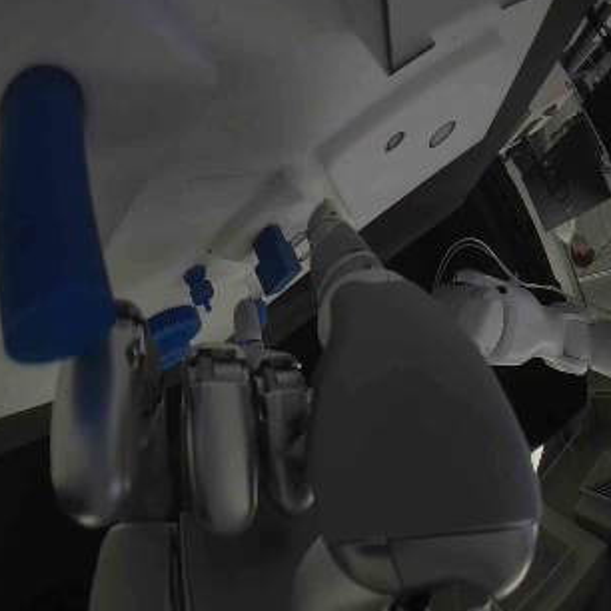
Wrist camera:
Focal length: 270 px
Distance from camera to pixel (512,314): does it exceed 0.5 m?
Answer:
no
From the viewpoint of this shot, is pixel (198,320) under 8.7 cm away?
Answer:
no
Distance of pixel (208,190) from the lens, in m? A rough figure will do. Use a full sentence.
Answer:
The z-distance from the camera to pixel (208,190) is 0.11 m.
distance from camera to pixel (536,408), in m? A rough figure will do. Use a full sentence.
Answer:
The range from the camera to pixel (536,408) is 0.99 m.
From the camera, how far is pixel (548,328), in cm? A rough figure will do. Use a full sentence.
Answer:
Looking through the camera, pixel (548,328) is about 35 cm away.
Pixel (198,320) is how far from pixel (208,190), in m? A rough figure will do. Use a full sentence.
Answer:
The segment joining pixel (208,190) and pixel (198,320) has a length of 0.11 m.
